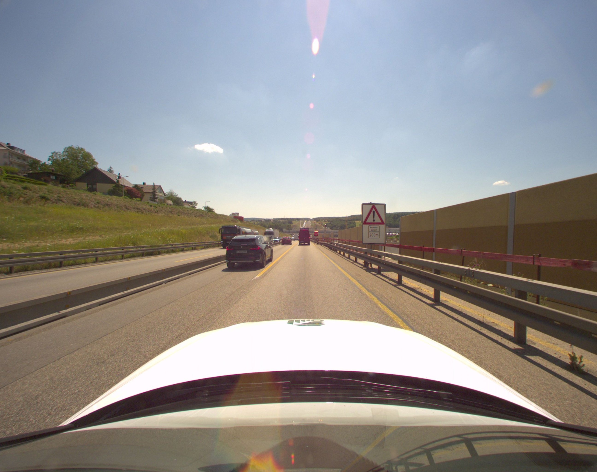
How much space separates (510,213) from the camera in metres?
8.59

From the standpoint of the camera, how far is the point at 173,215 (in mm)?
62871

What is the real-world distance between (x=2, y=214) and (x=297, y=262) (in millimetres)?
34596

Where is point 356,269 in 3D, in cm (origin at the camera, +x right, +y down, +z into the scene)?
(245, 158, 1023)

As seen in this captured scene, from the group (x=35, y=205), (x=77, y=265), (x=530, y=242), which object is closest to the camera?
(x=530, y=242)

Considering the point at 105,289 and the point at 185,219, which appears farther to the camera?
the point at 185,219

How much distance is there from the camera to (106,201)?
44634mm

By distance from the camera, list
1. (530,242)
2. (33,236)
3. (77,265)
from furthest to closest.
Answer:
(33,236)
(77,265)
(530,242)

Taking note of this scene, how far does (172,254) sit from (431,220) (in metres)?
21.1

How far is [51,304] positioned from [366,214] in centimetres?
1080

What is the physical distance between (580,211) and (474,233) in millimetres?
4036

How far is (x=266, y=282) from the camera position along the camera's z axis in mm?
7419

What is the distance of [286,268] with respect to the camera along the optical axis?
35.8 ft

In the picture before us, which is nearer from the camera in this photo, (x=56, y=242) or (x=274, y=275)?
(x=274, y=275)

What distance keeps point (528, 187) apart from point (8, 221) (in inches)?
1585

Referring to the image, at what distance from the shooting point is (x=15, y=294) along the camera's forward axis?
6332 millimetres

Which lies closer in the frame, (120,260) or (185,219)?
(120,260)

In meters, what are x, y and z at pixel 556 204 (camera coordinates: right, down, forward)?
(8.00, -0.95, 7.03)

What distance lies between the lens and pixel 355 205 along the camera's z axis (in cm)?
1136

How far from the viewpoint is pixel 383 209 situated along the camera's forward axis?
37.0 feet

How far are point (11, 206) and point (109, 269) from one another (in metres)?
30.5

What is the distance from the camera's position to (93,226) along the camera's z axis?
27834 millimetres

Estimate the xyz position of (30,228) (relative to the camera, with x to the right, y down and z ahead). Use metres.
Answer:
(-24.96, -0.52, 20.46)
